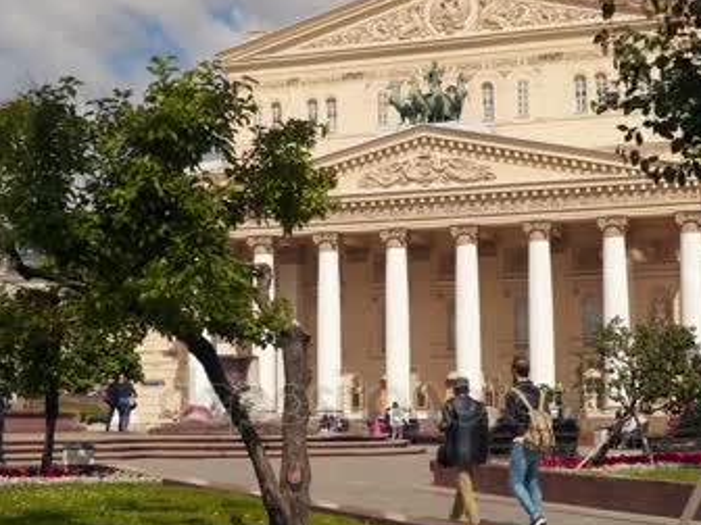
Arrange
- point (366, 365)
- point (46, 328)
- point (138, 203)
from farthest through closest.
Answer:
1. point (366, 365)
2. point (46, 328)
3. point (138, 203)

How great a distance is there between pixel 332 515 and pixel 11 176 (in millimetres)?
5360

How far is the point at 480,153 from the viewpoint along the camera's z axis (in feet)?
165

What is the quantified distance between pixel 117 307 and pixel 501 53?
4883 centimetres

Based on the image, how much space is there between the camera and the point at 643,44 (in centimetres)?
805

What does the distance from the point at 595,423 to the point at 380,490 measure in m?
27.2

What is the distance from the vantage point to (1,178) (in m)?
11.4

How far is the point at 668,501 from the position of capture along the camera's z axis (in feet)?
47.9

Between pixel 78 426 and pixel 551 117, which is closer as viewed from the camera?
pixel 78 426

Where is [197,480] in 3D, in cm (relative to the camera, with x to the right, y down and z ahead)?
(-248, 353, 1997)

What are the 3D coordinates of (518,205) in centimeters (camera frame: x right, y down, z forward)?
(680, -232, 4992)

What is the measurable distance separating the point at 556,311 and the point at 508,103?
9.91m

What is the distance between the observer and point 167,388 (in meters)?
60.1

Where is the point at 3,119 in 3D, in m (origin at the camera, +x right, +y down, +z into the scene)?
(-3.22, -1.32, 11.47)

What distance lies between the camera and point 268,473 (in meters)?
10.6

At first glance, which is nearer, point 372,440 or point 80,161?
point 80,161

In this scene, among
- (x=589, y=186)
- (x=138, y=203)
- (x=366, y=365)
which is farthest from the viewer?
(x=366, y=365)

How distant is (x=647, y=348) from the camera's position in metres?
23.5

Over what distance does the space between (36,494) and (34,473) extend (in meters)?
3.30

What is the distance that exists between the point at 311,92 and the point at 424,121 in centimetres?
1002

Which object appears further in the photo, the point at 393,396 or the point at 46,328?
the point at 393,396

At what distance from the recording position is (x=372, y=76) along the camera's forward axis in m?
59.4

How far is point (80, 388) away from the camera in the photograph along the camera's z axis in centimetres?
2337
